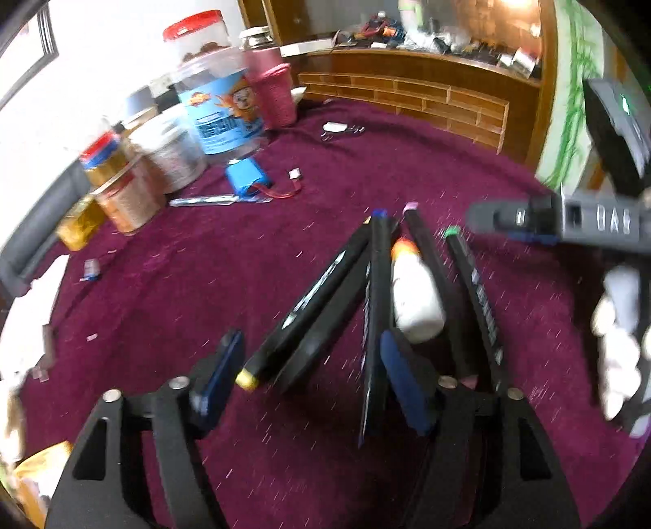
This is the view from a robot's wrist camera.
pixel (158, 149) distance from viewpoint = 10.1 inches
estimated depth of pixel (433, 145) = 10.3 inches
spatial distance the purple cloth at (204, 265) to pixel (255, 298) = 2.9 inches
